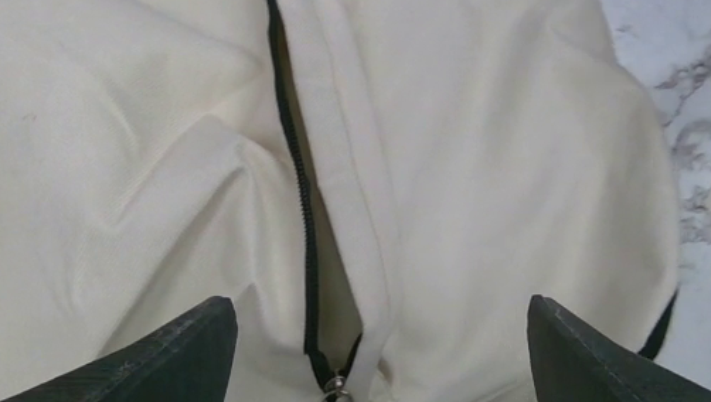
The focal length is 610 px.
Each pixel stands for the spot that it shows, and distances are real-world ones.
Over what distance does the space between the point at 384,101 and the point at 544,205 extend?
9.6cm

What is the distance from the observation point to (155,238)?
208 millimetres

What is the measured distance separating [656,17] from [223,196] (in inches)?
14.90

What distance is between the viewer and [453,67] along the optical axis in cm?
31.7

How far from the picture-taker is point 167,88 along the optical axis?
0.241 m

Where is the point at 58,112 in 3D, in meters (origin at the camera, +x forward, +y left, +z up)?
(0.225, 0.103, 0.031)

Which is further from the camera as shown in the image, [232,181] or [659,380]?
[232,181]

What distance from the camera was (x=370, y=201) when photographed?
0.857ft

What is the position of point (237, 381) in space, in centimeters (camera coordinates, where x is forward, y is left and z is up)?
(22.9, 4.3, -6.7)

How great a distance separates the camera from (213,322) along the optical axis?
0.133 m

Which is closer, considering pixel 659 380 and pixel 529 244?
pixel 659 380

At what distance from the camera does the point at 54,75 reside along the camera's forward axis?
0.228m

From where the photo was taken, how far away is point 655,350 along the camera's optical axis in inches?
10.00

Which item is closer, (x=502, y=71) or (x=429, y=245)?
(x=429, y=245)

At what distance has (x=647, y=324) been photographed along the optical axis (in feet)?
0.838

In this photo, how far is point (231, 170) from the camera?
0.735 ft

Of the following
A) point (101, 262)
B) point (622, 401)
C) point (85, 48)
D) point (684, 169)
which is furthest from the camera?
point (684, 169)

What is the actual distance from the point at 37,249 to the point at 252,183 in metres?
0.074

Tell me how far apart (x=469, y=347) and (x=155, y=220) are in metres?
0.151

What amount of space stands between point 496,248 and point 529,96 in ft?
0.273

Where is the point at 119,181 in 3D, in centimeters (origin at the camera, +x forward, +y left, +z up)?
(22.0, 8.1, 0.6)

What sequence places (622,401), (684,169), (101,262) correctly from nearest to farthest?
(622,401) < (101,262) < (684,169)

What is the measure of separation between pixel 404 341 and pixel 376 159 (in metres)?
0.082
